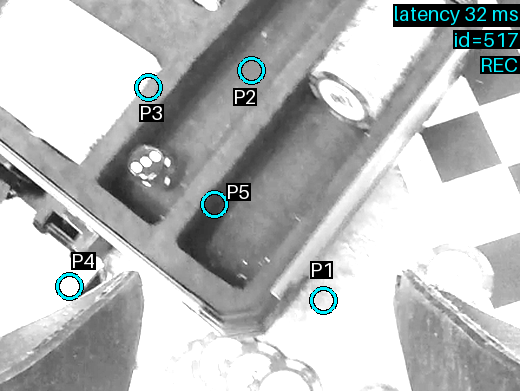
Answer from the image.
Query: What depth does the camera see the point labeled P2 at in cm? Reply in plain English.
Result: Seen from the camera, the point labeled P2 lies at a depth of 28.5 cm.
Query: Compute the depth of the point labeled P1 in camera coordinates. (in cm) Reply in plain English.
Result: The point labeled P1 appears at a camera distance of 28.2 cm.
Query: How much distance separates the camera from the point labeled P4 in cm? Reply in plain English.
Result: Along the camera's viewing axis, the point labeled P4 is 30.7 cm out.
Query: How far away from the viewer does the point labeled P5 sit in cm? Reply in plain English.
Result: By my estimate, the point labeled P5 is 25.2 cm from the camera.
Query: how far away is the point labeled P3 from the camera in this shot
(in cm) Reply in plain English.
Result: The distance between the lens and the point labeled P3 is 26.3 cm.
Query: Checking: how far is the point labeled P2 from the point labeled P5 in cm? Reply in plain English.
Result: The 3D distance between the point labeled P2 and the point labeled P5 comes to 8.3 cm.
